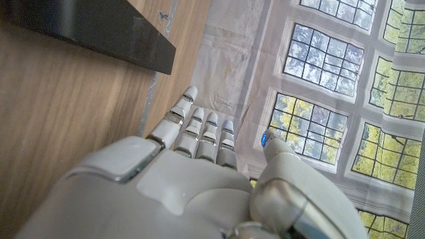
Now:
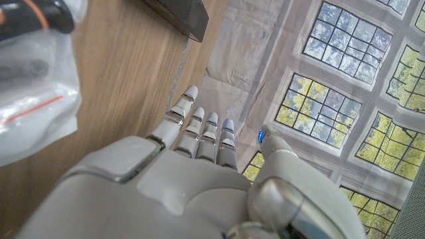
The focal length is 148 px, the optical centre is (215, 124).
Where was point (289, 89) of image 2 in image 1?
[275, 109]
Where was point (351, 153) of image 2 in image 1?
[347, 168]
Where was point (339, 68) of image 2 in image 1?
[319, 83]
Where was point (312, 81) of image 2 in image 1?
[296, 99]
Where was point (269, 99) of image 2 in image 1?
[256, 121]
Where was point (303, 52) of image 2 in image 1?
[284, 72]
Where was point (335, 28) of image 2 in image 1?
[310, 47]
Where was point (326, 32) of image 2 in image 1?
[302, 51]
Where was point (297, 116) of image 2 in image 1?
[286, 136]
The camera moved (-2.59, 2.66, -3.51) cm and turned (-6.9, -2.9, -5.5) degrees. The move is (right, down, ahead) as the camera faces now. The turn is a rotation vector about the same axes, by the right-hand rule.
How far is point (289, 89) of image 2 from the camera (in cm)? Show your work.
Same point in image 1: (275, 109)
Lens distortion: small
With the camera's turn undone = (275, 109) rotated by (6.9, 2.9, 5.5) degrees = (287, 97)
Disparity in y = 97 - 89 = 8 px, too small to triangulate
Depth by eye ~ 51.0 cm
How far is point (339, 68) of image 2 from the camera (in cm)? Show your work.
Same point in image 1: (319, 83)
Lens distortion: small
With the camera's turn undone = (319, 83) rotated by (6.9, 2.9, 5.5) degrees = (340, 73)
Disparity in y = 73 - 68 = 5 px, too small to triangulate
Depth by eye ~ 50.6 cm
